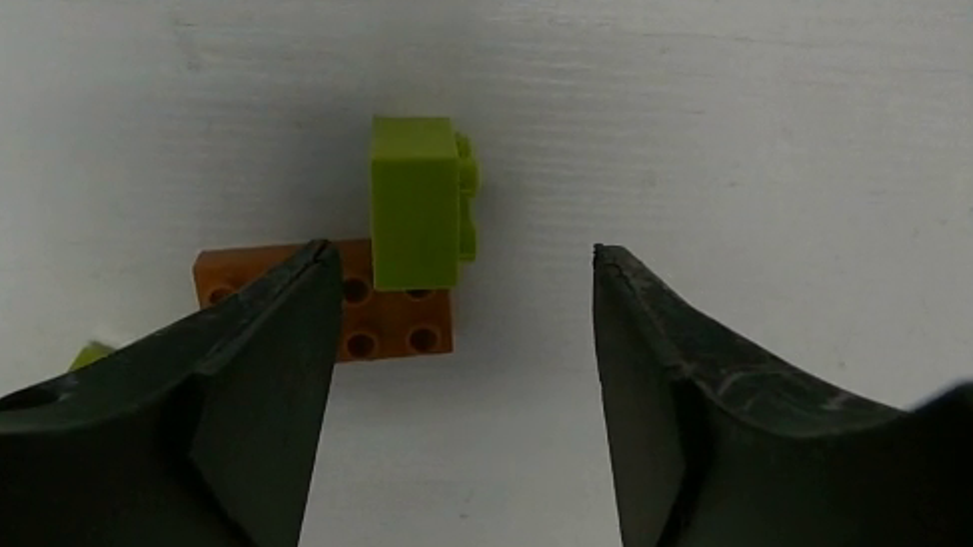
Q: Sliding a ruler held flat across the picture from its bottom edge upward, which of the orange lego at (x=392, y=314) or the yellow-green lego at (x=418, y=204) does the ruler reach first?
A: the orange lego
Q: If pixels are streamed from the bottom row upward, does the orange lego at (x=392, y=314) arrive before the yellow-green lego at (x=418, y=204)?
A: yes
